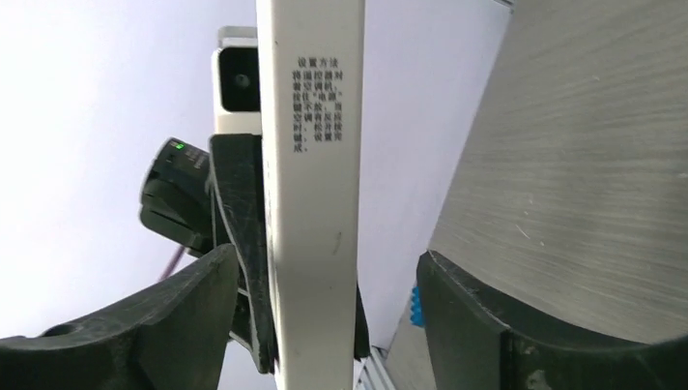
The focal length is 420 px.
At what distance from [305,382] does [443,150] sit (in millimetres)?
701

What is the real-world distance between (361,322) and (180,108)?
67.2 centimetres

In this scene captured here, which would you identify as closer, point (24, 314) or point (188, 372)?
point (188, 372)

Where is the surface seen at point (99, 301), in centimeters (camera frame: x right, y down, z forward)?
(-44.6, 19.4, 74.0)

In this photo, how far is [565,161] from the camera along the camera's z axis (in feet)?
1.51

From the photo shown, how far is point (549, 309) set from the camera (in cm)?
40.6

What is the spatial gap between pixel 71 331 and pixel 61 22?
81.1 cm

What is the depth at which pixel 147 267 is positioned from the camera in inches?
29.41

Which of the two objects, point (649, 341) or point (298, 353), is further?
point (649, 341)

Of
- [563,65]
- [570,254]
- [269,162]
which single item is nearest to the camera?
[269,162]

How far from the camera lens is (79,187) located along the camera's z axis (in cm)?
72.0

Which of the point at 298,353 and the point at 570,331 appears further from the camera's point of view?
the point at 298,353

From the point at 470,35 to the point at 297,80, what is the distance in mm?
763

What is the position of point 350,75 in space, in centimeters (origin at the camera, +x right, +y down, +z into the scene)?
(0.2, -3.5, 12.3)

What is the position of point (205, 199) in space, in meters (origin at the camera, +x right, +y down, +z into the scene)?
(-0.098, 0.004, 0.293)

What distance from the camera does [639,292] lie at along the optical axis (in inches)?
12.64

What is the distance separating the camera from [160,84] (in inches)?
28.43

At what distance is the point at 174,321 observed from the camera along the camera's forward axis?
0.09 m

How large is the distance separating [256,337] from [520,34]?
0.68m

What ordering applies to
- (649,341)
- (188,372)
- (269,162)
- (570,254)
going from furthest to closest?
(570,254), (649,341), (269,162), (188,372)

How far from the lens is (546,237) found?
44.6 cm

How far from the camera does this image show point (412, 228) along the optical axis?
31.99 inches

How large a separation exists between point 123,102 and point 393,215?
1.720ft
